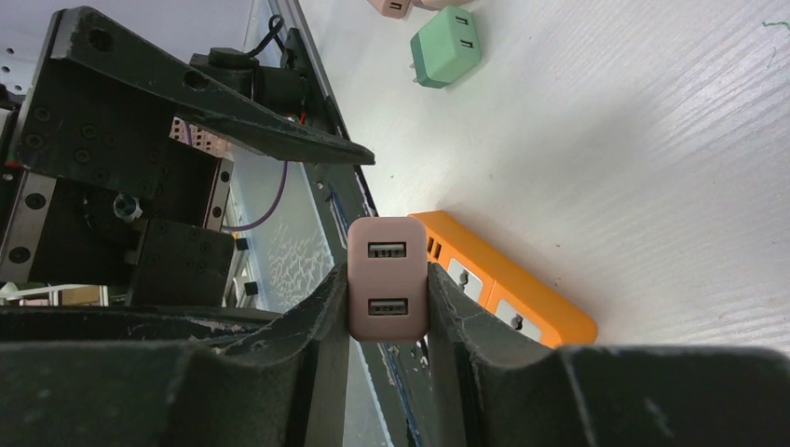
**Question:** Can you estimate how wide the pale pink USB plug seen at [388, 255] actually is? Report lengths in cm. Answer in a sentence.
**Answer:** The span of the pale pink USB plug seen at [388, 255] from edge to edge is 2.5 cm.

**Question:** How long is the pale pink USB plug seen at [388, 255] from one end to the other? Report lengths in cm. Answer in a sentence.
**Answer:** The longest side of the pale pink USB plug seen at [388, 255] is approximately 3.9 cm.

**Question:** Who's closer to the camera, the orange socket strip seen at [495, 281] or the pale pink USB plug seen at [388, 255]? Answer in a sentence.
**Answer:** When the orange socket strip seen at [495, 281] and the pale pink USB plug seen at [388, 255] are compared by distance to the camera, the closer is the pale pink USB plug.

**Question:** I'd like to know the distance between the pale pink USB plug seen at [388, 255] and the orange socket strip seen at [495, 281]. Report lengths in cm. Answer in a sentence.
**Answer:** In the real scene, the pale pink USB plug seen at [388, 255] and the orange socket strip seen at [495, 281] are separated by 14.3 cm, point to point.

